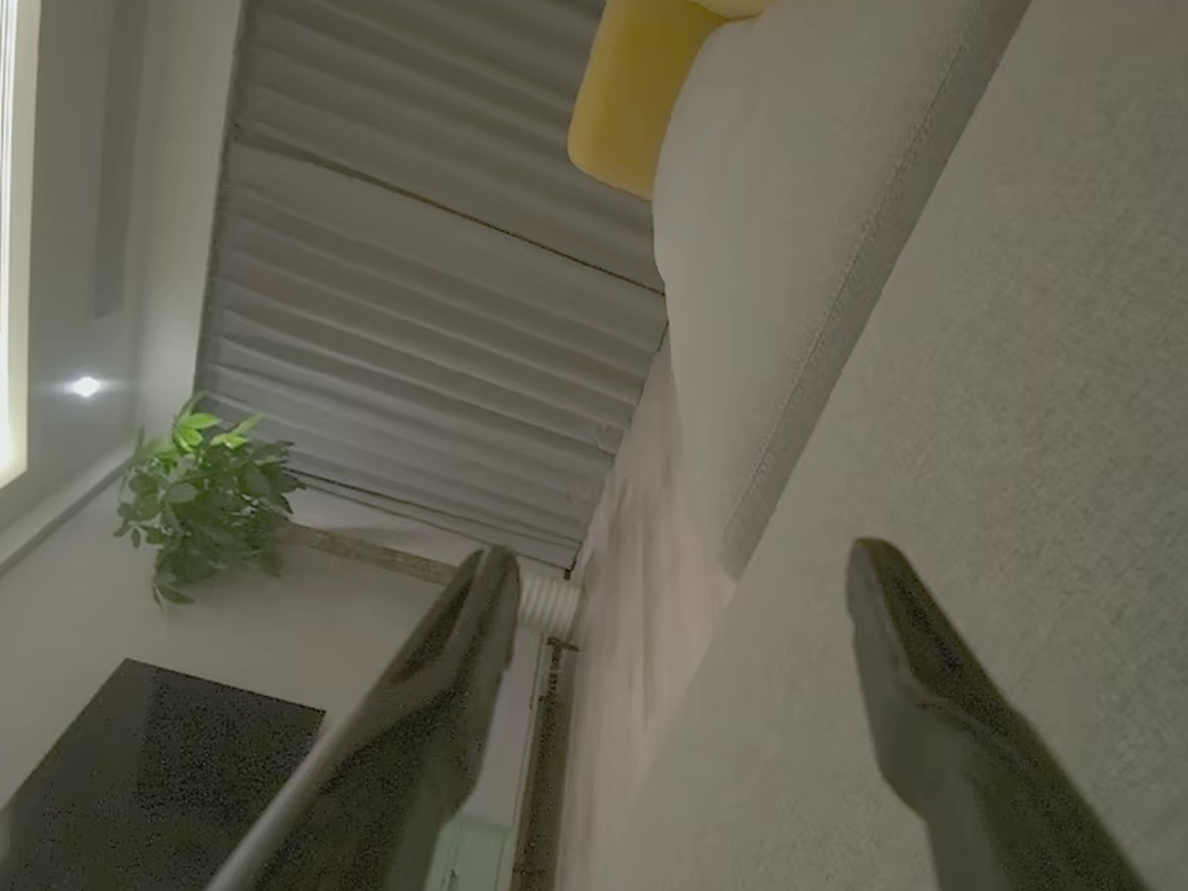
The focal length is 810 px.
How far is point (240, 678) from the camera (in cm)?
310.9
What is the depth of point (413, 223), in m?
3.677
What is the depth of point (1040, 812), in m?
0.066
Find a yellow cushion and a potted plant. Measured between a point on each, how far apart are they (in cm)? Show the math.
Yellow cushion: pixel (651, 27), depth ≈ 252.6 cm
Potted plant: pixel (212, 481), depth ≈ 338.1 cm
Gap in the image plane ≈ 232.4 cm
Depth gap = 338.1 - 252.6 = 85.5 cm
Total distance = sqrt(gap in the image plane^2 + depth gap^2) = sqrt(232.4^2 + 85.5^2) = 247.6 cm
